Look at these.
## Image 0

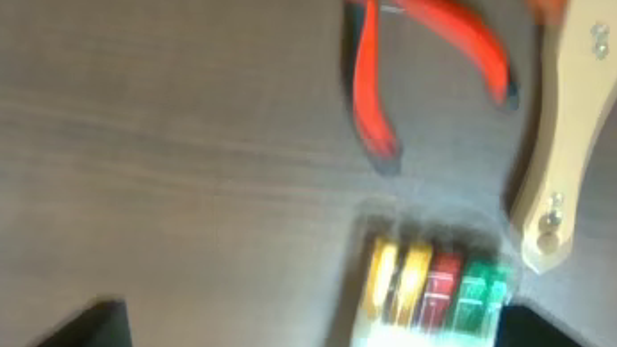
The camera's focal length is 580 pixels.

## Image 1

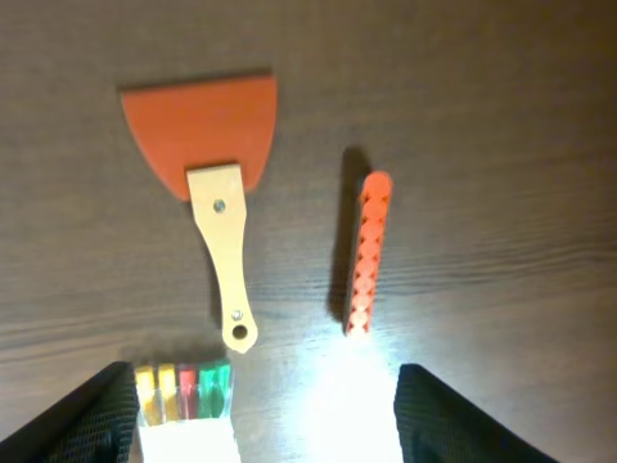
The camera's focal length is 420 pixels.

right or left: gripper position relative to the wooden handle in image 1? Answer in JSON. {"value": "right"}
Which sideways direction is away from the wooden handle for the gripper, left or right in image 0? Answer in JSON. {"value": "left"}
